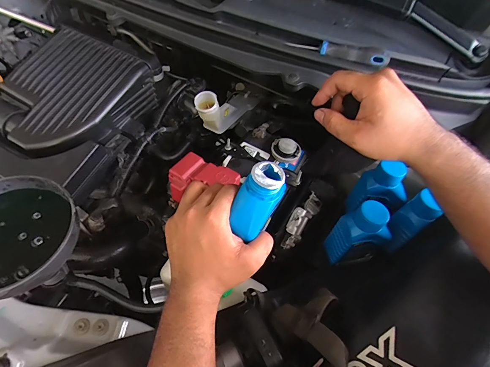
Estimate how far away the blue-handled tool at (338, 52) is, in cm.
41.6
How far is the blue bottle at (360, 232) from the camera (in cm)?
42.9
